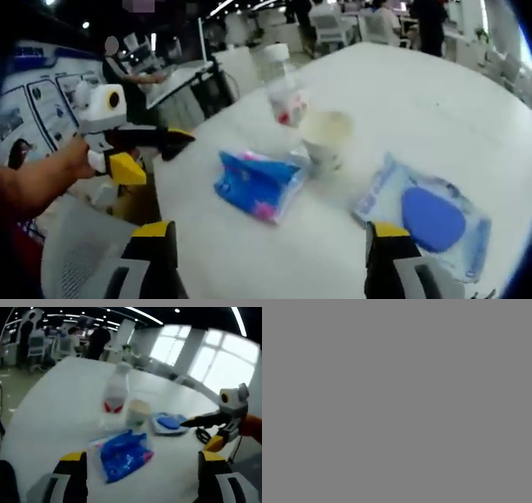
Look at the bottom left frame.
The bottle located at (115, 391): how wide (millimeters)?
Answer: 51 millimeters wide.
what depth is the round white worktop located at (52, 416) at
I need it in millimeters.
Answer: About 216 millimeters from the camera.
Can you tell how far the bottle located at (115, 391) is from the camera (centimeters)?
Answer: 21.6 centimeters from the camera.
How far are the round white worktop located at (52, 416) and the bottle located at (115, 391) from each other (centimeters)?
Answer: About 20.1 centimeters, straight-line.
